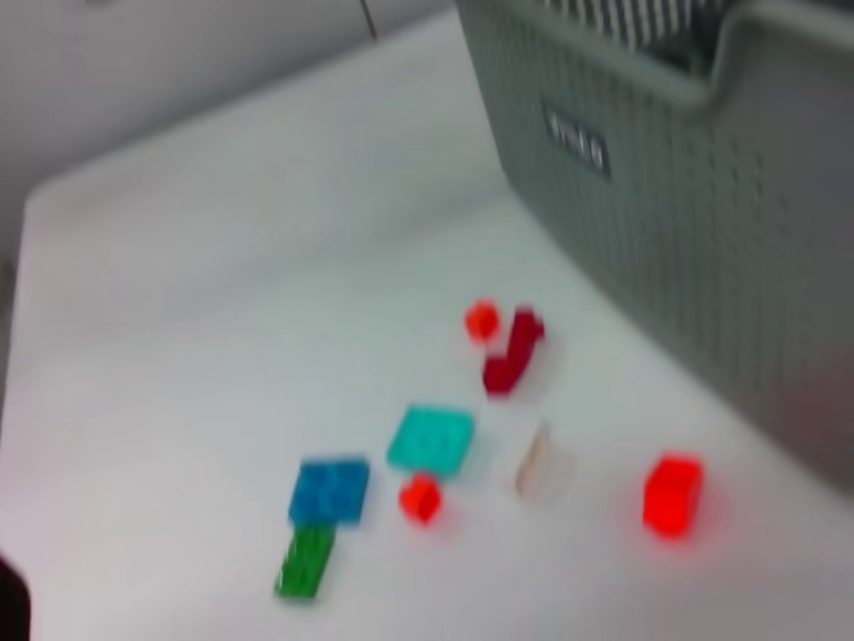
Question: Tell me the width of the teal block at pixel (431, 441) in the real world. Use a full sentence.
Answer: Width-wise, the teal block at pixel (431, 441) comes in at 0.035 metres.

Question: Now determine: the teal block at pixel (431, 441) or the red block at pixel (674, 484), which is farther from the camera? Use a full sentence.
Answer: Comparing how far the teal block at pixel (431, 441) and the red block at pixel (674, 484) are from the camera, the farther is the teal block.

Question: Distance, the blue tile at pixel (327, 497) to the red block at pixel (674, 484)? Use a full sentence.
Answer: From the blue tile at pixel (327, 497) to the red block at pixel (674, 484) it is 0.149 metres.

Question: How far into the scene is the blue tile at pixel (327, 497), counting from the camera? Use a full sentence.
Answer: In this image, the depth of the blue tile at pixel (327, 497) is roughly 0.361 metres.

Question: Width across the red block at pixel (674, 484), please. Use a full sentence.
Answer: The width across the red block at pixel (674, 484) works out to 0.021 metres.

